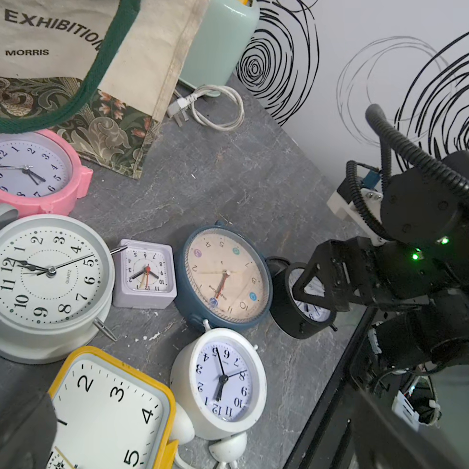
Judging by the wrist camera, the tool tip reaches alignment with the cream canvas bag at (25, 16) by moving up.
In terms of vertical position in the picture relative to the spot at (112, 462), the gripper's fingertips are further up.
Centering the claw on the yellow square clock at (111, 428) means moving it 3 inches to the left and 6 inches down.
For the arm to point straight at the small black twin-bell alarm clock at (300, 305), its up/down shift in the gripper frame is 7 inches down.
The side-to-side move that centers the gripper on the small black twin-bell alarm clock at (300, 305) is 5 inches to the right.
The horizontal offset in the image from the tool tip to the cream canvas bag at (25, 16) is 6 inches to the left.
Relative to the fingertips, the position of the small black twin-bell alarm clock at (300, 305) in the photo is higher.
